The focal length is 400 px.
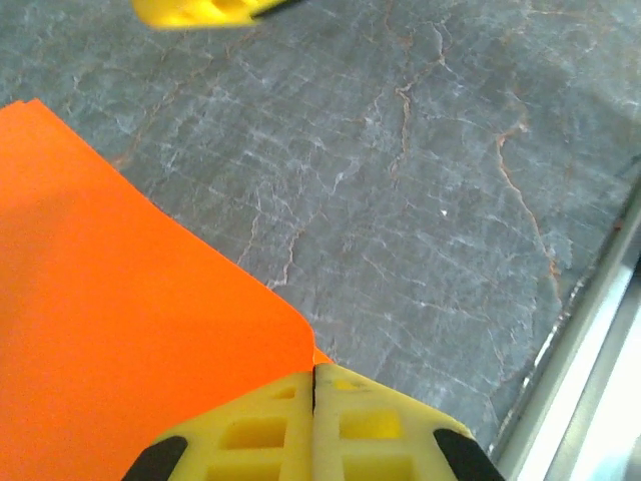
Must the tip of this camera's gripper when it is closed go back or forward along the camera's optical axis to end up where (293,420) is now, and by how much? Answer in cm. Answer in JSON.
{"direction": "back", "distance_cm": 2.6}

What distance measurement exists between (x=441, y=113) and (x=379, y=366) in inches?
6.07

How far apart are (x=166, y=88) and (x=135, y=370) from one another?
13.1 cm

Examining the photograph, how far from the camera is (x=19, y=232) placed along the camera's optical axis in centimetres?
14.4

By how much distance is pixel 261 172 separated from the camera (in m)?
0.18

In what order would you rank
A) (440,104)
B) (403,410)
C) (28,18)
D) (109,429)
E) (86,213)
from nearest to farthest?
1. (403,410)
2. (109,429)
3. (86,213)
4. (28,18)
5. (440,104)

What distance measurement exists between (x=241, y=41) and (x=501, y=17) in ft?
0.68

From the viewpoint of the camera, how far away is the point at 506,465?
0.15 metres

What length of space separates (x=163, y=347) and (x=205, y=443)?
87mm

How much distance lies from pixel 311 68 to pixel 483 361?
175mm

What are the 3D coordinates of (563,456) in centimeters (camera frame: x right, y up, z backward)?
(10.2, -8.8, -16.0)

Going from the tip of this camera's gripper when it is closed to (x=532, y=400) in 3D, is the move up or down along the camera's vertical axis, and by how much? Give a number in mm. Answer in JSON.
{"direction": "down", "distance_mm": 34}

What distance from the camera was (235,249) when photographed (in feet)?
0.54

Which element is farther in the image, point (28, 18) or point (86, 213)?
point (28, 18)

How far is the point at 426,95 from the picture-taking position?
0.774 feet

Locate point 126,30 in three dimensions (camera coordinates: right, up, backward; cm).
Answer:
(-9.7, 10.8, -19.9)

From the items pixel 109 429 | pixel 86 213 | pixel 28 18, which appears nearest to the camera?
pixel 109 429

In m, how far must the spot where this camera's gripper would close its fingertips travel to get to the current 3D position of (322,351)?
0.06

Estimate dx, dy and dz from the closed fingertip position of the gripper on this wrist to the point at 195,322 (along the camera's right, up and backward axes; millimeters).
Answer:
(-45, 5, -51)

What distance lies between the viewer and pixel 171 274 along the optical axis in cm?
15.0

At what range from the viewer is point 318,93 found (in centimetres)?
21.4

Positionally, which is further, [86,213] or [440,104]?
[440,104]

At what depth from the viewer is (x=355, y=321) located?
164 millimetres

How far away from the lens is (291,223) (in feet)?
0.58

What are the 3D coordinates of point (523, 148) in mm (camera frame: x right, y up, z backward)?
(126, 56, -238)

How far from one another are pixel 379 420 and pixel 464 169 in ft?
0.58

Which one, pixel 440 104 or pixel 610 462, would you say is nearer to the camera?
pixel 610 462
